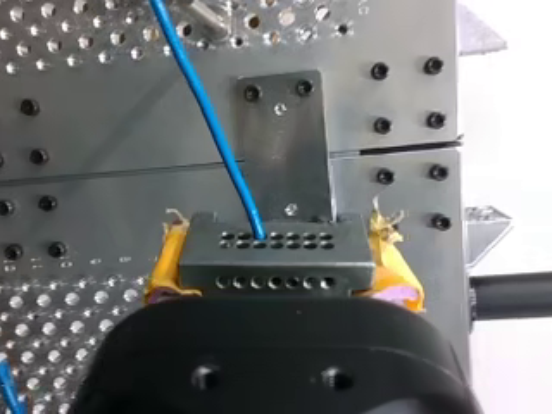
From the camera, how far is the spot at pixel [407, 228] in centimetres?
Roughly 32.9 cm.
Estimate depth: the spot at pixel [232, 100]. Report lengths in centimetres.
Depth: 31.3 cm.
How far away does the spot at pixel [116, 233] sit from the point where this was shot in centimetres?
The camera is 33.6 cm from the spot at pixel [116, 233].
